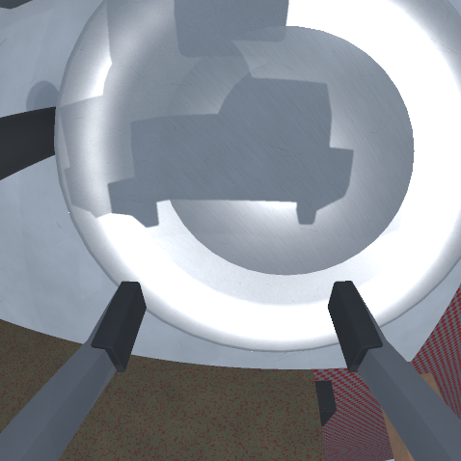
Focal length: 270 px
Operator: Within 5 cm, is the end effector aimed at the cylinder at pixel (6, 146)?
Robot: Nope.
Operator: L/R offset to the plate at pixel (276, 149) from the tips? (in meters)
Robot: 0.019 m to the right.
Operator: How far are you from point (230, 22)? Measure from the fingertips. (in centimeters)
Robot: Estimated at 11.7 cm.
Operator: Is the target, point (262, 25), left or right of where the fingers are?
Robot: That's right.
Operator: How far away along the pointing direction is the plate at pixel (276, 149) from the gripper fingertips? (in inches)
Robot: 2.1 in in the pointing direction.
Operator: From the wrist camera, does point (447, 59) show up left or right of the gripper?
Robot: From what I can see, right.
